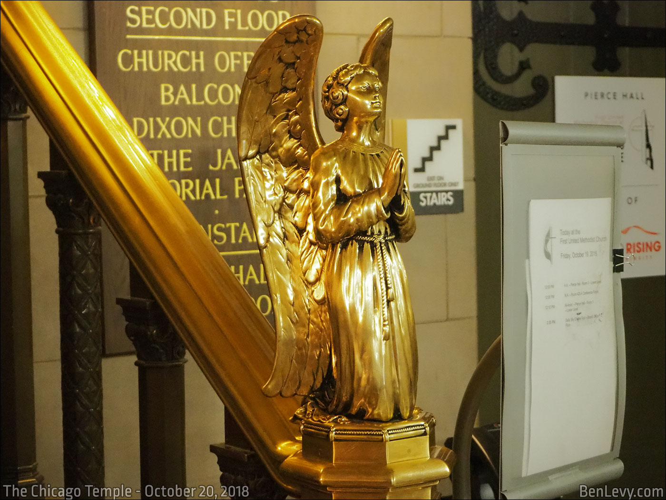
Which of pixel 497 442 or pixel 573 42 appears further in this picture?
pixel 573 42

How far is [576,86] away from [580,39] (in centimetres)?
28

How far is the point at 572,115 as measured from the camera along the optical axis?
3889 mm

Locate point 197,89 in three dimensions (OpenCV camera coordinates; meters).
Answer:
(-0.49, -0.58, 2.99)

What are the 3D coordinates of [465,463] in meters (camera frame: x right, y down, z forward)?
(0.32, 0.51, 1.97)

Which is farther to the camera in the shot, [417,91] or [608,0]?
[608,0]

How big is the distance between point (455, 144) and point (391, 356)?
8.61ft

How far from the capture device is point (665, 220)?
409 cm

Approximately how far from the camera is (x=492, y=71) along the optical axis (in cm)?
382

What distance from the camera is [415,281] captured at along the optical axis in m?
3.34

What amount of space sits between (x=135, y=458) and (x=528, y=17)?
2655mm

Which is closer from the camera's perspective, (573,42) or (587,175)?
(587,175)

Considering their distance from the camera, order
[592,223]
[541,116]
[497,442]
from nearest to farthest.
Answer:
[592,223] < [497,442] < [541,116]

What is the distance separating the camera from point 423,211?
10.9 ft

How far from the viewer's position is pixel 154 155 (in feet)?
9.64

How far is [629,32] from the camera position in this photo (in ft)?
13.7

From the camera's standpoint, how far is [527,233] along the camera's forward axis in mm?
1500

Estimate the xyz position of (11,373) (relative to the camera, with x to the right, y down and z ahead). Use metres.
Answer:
(-0.63, 0.24, 1.61)

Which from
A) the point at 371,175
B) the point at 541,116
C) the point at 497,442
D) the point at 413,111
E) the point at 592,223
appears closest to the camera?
the point at 371,175

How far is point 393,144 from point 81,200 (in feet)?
6.55

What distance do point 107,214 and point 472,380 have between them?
1016 millimetres

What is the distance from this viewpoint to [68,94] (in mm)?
1284

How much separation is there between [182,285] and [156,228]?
0.10m
